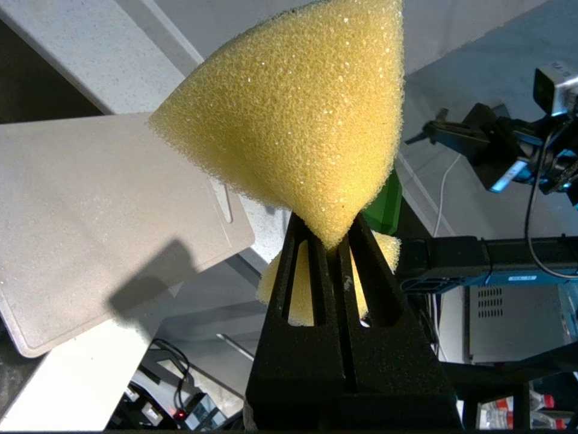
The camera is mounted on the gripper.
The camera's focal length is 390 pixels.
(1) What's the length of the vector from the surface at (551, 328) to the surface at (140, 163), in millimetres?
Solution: 1180 millimetres
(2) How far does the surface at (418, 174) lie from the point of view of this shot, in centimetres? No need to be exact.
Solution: 120 centimetres
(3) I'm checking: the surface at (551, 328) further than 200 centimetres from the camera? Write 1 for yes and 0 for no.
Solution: 0
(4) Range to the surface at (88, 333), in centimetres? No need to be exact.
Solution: 45 centimetres
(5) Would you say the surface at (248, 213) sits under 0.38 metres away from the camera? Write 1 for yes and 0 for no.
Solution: 0
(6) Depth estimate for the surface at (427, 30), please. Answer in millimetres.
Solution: 514 millimetres
